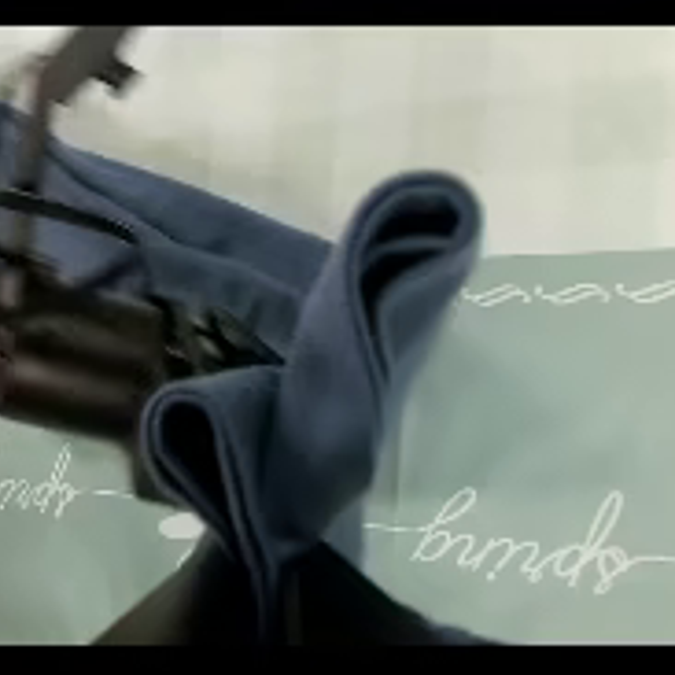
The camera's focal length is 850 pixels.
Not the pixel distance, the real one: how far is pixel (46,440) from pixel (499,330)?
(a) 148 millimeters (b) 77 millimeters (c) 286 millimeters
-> (c) 286 millimeters
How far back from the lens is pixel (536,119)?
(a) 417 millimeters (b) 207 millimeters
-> (a) 417 millimeters
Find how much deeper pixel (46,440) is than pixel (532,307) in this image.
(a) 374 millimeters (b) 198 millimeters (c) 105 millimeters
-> (c) 105 millimeters
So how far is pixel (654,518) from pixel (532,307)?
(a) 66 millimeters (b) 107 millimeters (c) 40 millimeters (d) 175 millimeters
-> (b) 107 millimeters
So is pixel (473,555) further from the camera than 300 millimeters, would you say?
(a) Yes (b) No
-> (a) Yes
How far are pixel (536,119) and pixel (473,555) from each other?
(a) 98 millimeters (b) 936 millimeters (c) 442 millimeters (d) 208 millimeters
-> (d) 208 millimeters
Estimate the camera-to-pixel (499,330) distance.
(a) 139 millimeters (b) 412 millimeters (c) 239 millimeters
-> (b) 412 millimeters
